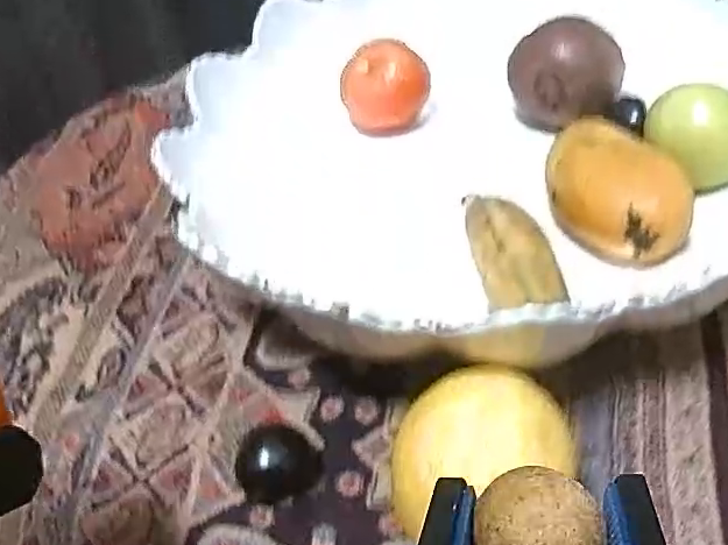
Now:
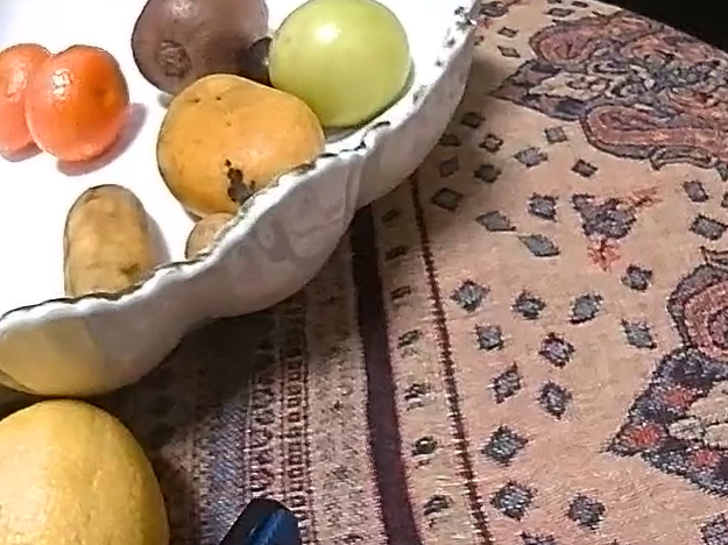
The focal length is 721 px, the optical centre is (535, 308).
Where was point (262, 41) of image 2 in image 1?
[630, 98]
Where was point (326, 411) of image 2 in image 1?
[679, 413]
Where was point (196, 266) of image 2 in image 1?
[655, 299]
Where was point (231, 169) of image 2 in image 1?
[633, 214]
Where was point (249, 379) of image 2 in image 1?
[616, 375]
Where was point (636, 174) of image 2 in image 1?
out of view
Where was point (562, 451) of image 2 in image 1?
out of view
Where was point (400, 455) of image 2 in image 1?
out of view
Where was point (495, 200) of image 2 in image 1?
out of view
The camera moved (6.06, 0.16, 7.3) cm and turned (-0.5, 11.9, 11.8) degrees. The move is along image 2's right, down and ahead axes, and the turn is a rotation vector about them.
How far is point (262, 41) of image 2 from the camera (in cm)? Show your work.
Match in image 1: (630, 98)
Lens distortion: too large to triangulate
Estimated depth ≈ 25.0 cm
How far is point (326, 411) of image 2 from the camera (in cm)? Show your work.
Match in image 1: (679, 413)
Lens distortion: too large to triangulate
Estimated depth ≈ 18.4 cm
